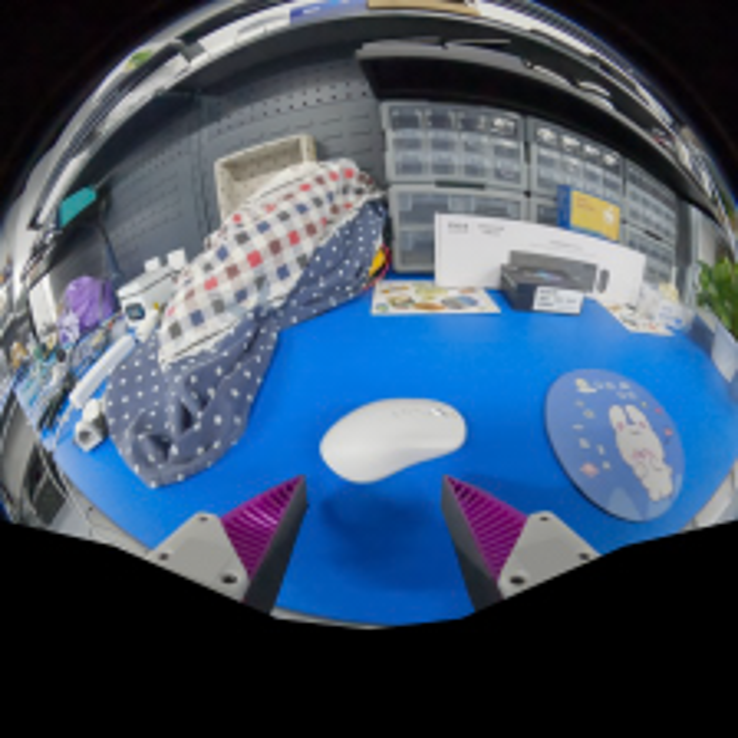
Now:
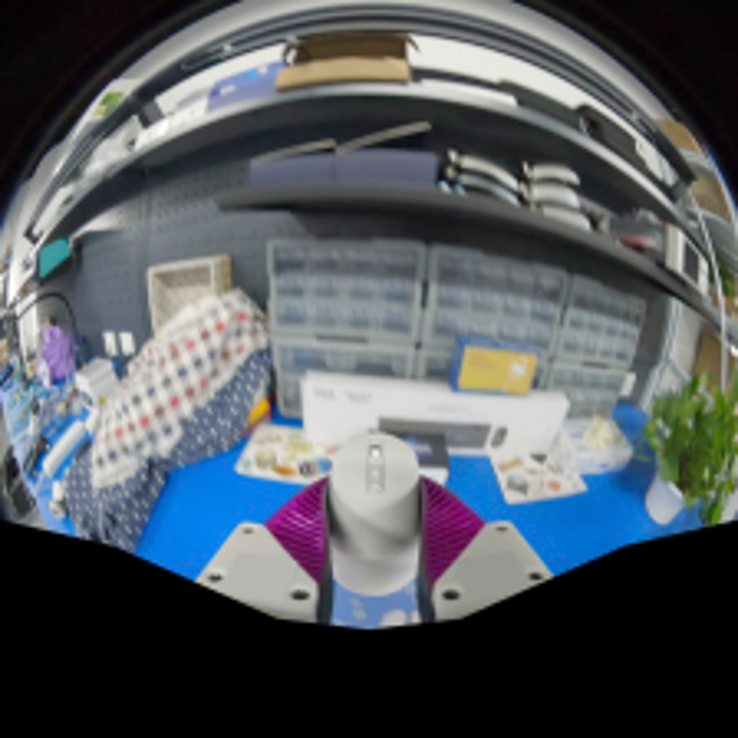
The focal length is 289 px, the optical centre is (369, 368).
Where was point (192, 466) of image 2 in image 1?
[308, 320]
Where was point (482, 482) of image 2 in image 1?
[604, 316]
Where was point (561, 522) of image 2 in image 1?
[669, 351]
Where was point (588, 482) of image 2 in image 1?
[672, 330]
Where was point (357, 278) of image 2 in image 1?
[470, 133]
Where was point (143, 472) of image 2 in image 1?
[248, 328]
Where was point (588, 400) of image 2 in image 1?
[651, 268]
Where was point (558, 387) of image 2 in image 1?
[631, 248]
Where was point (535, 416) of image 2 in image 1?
[625, 264]
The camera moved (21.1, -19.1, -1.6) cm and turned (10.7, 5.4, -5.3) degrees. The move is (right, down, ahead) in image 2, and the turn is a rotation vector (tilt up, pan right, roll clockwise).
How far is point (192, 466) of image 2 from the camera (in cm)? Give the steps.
In image 1: (308, 320)
Lens distortion: too large to triangulate
Depth by eye ~ 45.6 cm
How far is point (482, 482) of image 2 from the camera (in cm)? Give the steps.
In image 1: (604, 316)
Lens distortion: too large to triangulate
Depth by eye ~ 47.7 cm
